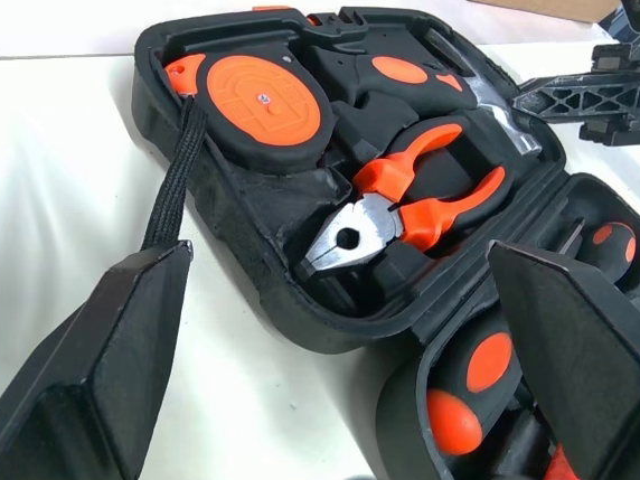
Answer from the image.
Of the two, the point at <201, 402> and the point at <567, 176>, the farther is the point at <567, 176>.
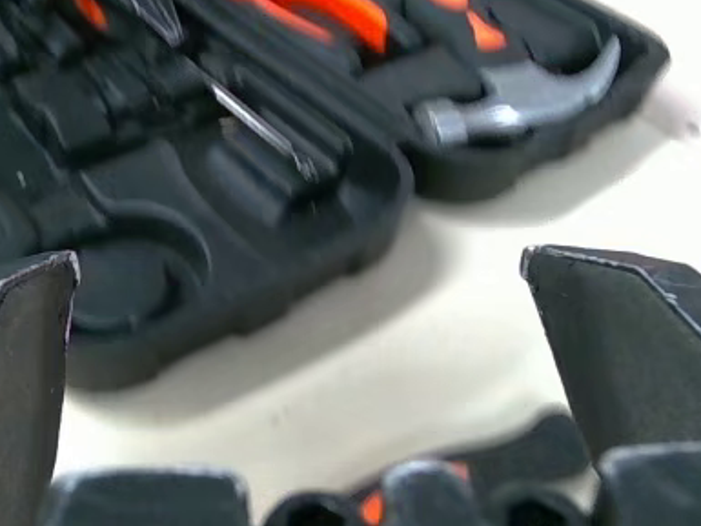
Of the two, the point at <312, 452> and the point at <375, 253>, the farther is the point at <375, 253>.
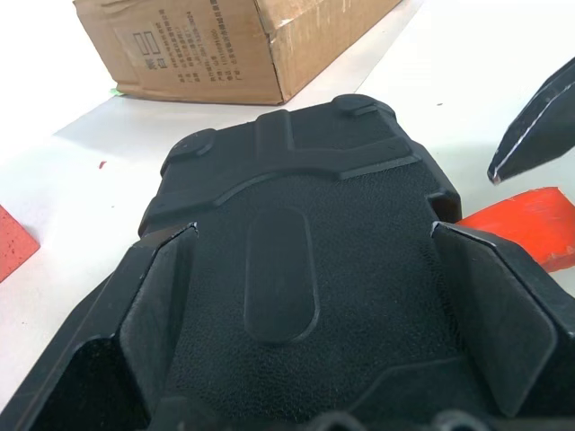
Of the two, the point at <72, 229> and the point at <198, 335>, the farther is the point at <72, 229>.
